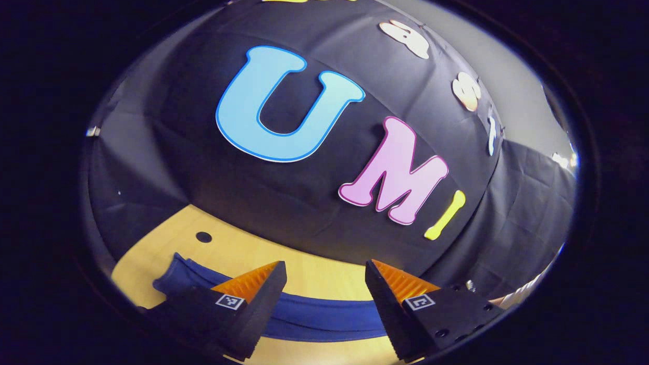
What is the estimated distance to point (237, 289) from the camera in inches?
3.10

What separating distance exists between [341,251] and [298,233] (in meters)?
0.18

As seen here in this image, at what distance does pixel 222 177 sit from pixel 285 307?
442mm

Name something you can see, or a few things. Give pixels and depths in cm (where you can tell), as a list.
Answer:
- counter (316, 278): 46.4 cm
- jeans (327, 316)

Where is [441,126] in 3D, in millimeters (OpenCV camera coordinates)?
(378, -208, 412)

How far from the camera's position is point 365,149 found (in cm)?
41.8

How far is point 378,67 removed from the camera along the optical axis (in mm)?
334

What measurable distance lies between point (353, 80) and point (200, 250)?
0.68 m

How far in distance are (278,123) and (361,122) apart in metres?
0.20

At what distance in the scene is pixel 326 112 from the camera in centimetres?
36.6

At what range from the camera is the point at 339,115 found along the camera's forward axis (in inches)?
14.76

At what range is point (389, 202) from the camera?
0.48m

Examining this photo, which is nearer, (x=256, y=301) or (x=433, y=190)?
(x=256, y=301)

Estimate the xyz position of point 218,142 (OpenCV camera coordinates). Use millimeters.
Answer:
(-288, -126, 375)

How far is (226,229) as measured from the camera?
19.37 inches

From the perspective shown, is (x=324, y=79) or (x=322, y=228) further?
(x=322, y=228)

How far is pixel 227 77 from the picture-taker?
30.3 cm

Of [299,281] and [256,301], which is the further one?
[299,281]
